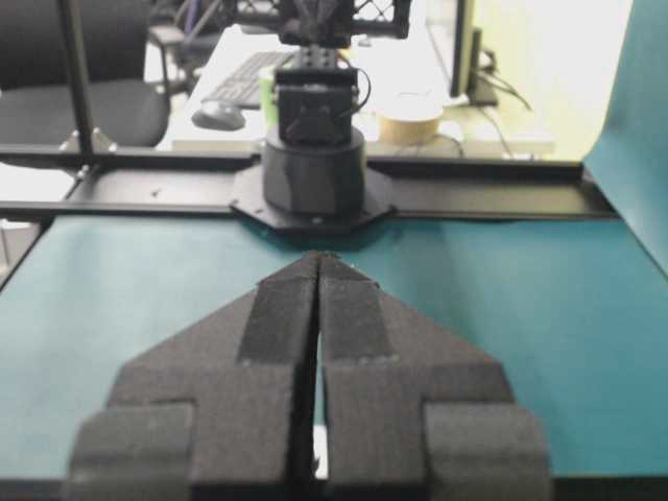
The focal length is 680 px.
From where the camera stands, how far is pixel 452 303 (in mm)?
657

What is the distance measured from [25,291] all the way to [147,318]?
132 mm

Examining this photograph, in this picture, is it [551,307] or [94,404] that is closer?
[94,404]

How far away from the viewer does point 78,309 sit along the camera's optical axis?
0.636 meters

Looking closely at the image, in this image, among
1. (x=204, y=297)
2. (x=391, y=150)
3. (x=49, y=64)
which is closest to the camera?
(x=204, y=297)

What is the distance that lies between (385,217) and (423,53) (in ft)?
2.834

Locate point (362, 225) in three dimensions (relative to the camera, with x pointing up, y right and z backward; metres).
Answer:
(0.039, 0.037, -0.767)

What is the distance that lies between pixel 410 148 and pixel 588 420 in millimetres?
593

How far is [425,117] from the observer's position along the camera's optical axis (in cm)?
103.8

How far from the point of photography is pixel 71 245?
734 mm

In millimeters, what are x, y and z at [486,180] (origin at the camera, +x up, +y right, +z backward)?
(109, 212, -916)

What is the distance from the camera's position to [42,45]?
209.4 cm

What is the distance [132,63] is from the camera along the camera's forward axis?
85.00 inches

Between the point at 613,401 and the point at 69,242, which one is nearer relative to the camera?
the point at 613,401

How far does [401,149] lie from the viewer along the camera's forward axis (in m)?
1.030

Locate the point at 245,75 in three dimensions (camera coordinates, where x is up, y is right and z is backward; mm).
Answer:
(363, -165, -1330)

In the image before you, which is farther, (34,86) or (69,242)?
(34,86)

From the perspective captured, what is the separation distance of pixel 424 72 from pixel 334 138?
29.75 inches

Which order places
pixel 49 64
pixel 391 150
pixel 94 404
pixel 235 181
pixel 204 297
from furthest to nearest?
pixel 49 64 → pixel 391 150 → pixel 235 181 → pixel 204 297 → pixel 94 404

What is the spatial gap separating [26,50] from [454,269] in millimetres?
1860

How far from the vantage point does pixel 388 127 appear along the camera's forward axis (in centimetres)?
104.4

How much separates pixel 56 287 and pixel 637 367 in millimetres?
541

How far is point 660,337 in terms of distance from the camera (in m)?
0.620
